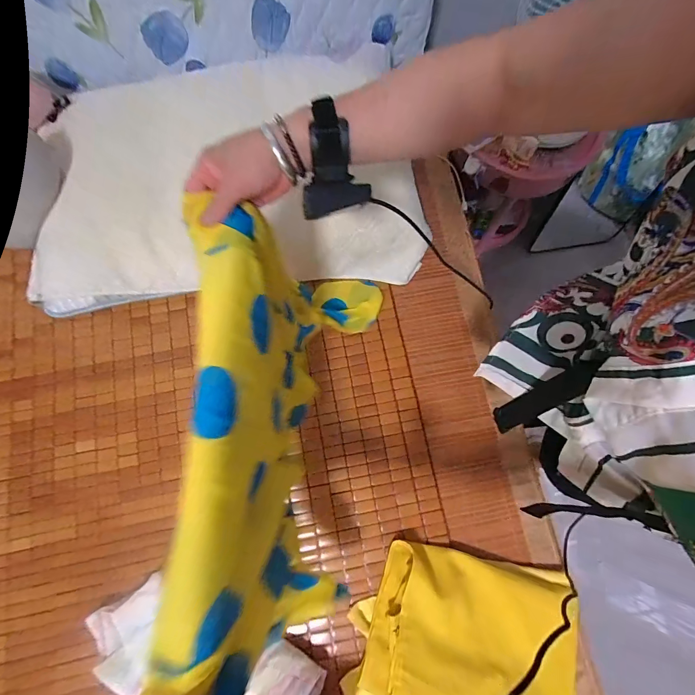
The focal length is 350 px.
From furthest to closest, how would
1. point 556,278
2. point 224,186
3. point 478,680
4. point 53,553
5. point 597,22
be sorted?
point 556,278 → point 53,553 → point 478,680 → point 224,186 → point 597,22

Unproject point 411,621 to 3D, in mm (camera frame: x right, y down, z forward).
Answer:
(94, 397, 508)

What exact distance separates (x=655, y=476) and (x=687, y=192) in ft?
0.544

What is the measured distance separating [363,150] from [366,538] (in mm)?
555

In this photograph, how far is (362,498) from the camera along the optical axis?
58.4 cm

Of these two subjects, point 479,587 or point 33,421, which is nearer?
point 479,587

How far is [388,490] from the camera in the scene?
23.05 inches

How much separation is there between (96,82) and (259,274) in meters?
0.631

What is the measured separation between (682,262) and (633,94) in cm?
12.7

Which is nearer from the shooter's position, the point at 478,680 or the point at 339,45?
the point at 478,680

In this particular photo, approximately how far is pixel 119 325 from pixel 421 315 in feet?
1.861

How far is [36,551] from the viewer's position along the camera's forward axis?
566 millimetres

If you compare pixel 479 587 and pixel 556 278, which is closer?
pixel 479 587

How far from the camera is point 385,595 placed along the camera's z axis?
54.0cm

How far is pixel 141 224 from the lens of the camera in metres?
0.573

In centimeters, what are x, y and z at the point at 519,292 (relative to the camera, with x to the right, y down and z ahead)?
(63.8, -20.3, 129.9)

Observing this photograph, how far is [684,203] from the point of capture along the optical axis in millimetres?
195

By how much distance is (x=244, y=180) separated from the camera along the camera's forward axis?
13.05 inches

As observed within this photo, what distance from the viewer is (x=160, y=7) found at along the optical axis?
57.2 centimetres

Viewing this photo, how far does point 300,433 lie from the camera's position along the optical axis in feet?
2.006

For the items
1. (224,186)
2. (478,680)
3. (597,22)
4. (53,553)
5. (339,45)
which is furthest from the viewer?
(339,45)

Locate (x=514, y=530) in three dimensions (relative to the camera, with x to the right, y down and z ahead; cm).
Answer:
(27.4, 30.1, 57.5)

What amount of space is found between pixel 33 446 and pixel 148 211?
1.466 feet
